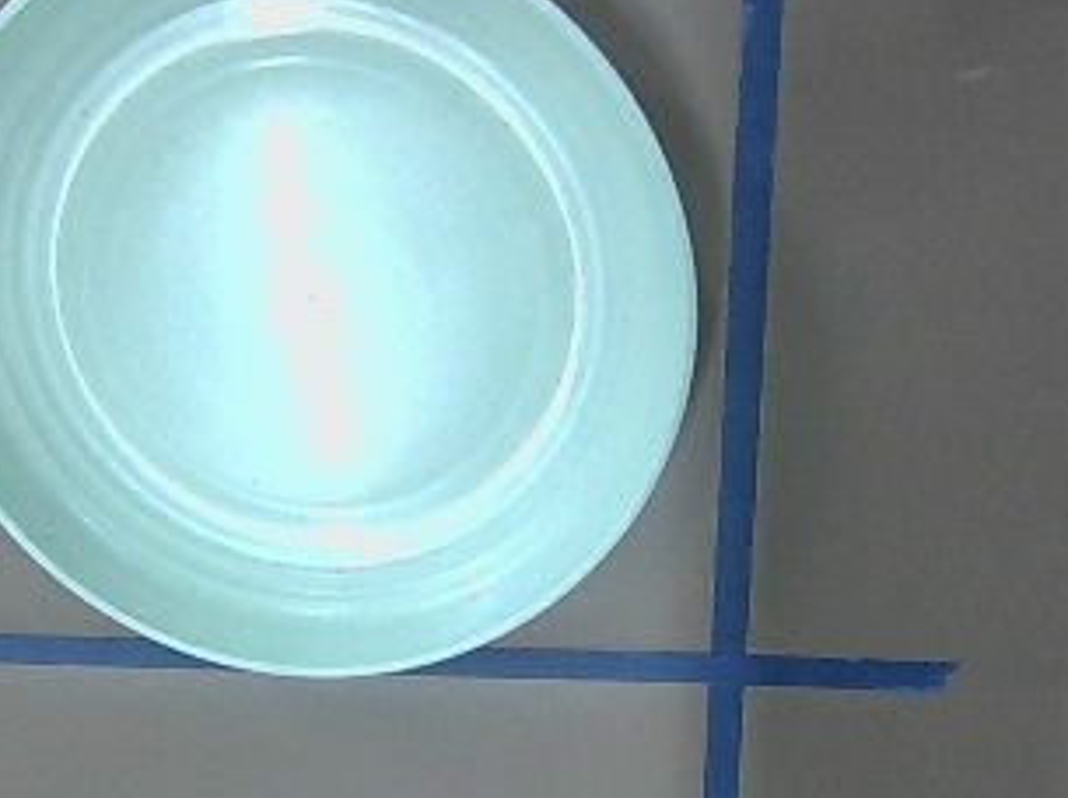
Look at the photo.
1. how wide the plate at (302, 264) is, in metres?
0.194 m
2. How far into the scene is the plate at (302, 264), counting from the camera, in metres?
0.414 m
